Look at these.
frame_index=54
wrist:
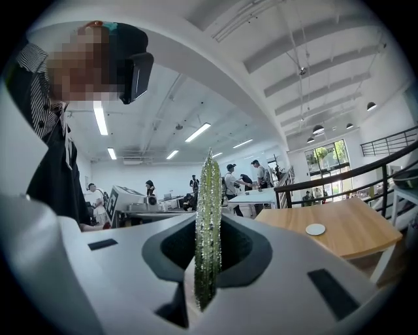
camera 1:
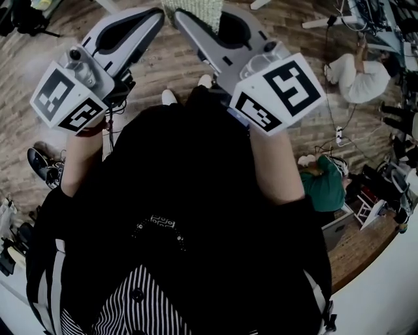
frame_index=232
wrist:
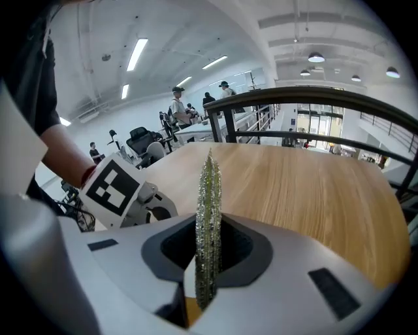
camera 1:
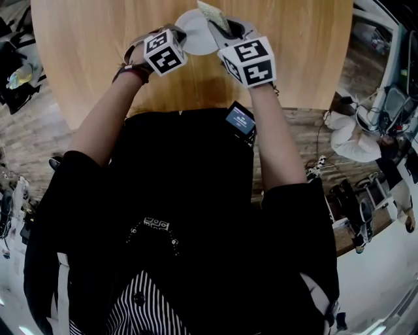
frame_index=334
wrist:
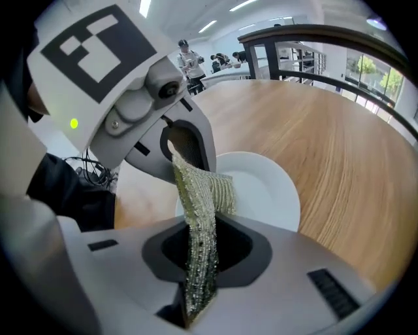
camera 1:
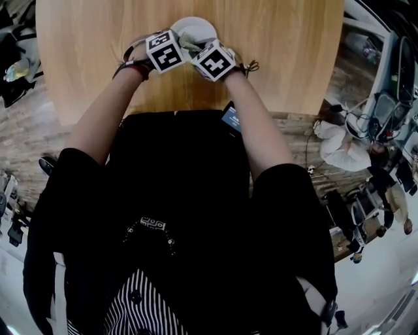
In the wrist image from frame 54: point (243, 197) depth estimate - 7.2ft
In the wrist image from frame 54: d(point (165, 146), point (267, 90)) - 16.8ft
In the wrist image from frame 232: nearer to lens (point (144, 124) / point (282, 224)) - point (282, 224)
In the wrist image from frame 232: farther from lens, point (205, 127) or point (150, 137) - point (150, 137)
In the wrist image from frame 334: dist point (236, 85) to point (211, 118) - 1.1ft
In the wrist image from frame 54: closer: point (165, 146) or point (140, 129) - point (140, 129)
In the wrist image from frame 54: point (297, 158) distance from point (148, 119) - 28.3ft
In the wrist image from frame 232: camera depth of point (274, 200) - 0.7ft
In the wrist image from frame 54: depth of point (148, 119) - 8.4ft
